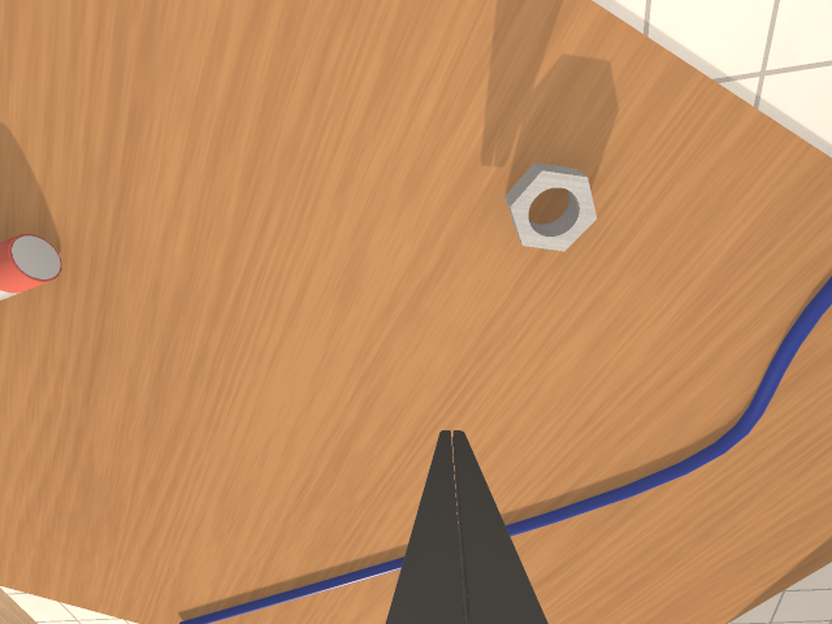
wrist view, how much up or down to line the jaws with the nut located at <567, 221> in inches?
Should be 2.1 in up.
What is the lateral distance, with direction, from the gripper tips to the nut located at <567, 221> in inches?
Just about 1.2 in right.
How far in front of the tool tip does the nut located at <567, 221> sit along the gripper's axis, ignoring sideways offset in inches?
About 1.0 in.
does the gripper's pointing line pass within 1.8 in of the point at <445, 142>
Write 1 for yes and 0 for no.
0
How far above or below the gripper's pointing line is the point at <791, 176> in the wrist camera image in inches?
Should be 2.5 in up.
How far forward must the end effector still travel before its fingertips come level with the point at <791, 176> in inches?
Around 1.2 in to go.
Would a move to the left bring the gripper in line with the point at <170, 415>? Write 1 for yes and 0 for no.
1
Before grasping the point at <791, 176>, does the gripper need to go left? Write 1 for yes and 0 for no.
0
